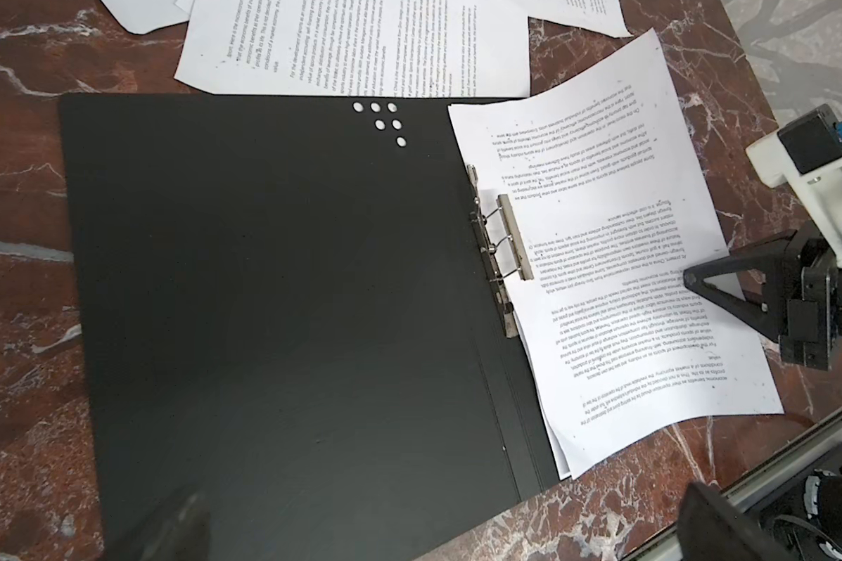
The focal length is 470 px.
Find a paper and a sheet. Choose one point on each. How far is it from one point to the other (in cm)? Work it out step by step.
Paper: at (639, 358), depth: about 41.6 cm
Sheet: at (330, 10), depth: about 39.4 cm
Difference across the image: about 38.5 cm
Depth difference = 41.6 - 39.4 = 2.2 cm
Straight-line distance = sqrt(difference across the image^2 + depth difference^2) = sqrt(38.5^2 + 2.2^2) = 38.6 cm
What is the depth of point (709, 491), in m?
0.088
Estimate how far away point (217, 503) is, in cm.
25.6
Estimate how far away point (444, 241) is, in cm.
37.1
